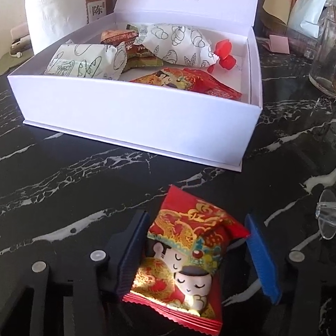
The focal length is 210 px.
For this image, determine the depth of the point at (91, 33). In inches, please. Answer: 9.5 inches from the camera.
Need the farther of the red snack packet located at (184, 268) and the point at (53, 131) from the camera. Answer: The point at (53, 131) lies farther out.
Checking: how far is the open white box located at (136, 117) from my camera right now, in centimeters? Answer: 14.2 centimeters from the camera.
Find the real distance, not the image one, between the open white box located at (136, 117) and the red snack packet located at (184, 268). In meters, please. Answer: My estimate is 0.100 meters.
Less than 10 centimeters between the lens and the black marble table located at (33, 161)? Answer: Nope
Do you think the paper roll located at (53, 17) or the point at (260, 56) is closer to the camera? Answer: the paper roll located at (53, 17)
